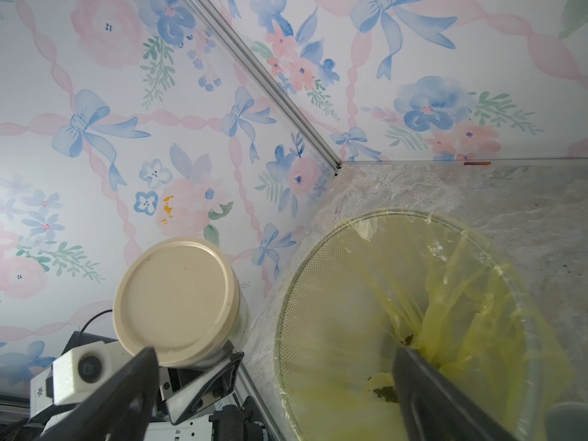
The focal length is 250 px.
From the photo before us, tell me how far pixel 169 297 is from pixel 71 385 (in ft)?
0.32

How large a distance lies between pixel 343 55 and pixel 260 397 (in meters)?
0.81

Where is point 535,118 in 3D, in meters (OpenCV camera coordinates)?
(0.425, -0.169, 0.460)

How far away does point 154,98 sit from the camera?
592mm

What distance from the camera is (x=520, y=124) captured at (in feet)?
1.58

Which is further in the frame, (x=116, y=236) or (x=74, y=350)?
(x=116, y=236)

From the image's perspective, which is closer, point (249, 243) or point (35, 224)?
point (35, 224)

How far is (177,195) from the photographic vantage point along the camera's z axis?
65.7cm

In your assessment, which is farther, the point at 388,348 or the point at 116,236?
the point at 116,236

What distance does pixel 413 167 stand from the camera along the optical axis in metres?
0.70

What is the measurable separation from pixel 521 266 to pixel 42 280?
3.120ft

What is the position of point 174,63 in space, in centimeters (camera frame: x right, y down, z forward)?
(-30.5, -37.0, 60.7)

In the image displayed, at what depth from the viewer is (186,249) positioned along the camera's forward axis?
0.17m

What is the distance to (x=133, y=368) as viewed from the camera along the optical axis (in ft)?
0.26

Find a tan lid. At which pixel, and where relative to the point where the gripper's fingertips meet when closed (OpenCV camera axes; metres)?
(174,297), offset (-0.075, -0.003, 0.064)

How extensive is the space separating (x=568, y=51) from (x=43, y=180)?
3.056 ft

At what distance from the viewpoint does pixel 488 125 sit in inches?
20.22

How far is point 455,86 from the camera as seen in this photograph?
0.49 metres
